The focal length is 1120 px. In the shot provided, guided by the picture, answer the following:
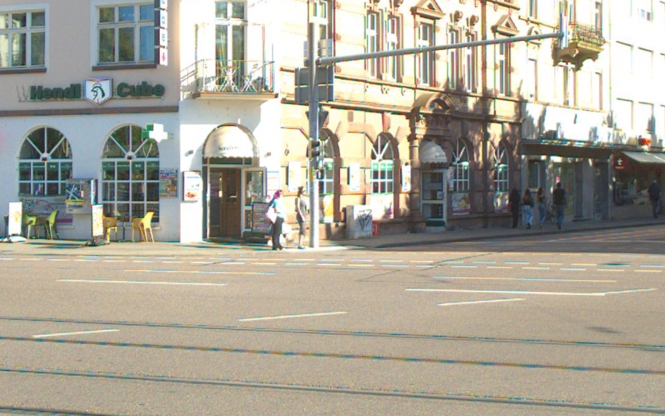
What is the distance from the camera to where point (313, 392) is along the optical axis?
8.14 metres

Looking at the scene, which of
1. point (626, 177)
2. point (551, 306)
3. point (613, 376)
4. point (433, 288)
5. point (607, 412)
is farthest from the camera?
point (626, 177)

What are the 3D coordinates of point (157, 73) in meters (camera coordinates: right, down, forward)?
(-5.28, -3.89, 33.48)

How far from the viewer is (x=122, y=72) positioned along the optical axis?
33.8 meters

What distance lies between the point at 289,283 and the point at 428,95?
25710mm

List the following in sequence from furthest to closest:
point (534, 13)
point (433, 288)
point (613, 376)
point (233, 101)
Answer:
point (534, 13) → point (233, 101) → point (433, 288) → point (613, 376)

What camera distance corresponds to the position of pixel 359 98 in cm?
3815

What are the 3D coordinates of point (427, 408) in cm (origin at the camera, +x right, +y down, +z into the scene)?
(64, 128, 767)

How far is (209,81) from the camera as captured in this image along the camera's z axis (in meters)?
33.2

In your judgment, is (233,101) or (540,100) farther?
(540,100)

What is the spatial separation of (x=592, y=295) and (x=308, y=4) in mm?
21915

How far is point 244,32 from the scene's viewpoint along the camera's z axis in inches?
1330

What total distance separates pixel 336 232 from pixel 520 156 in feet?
49.4

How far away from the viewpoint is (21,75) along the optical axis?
34765mm

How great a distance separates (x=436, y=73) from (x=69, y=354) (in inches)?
1367

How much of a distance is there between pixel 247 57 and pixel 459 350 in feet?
80.6

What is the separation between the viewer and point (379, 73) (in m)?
40.0

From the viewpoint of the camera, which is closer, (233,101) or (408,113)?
(233,101)

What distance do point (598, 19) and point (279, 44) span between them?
93.8 ft

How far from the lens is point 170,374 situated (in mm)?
8916

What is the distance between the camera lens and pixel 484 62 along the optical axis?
46.7 metres

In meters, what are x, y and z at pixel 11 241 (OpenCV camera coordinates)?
(-9.47, 0.95, 32.44)

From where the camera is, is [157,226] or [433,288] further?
[157,226]
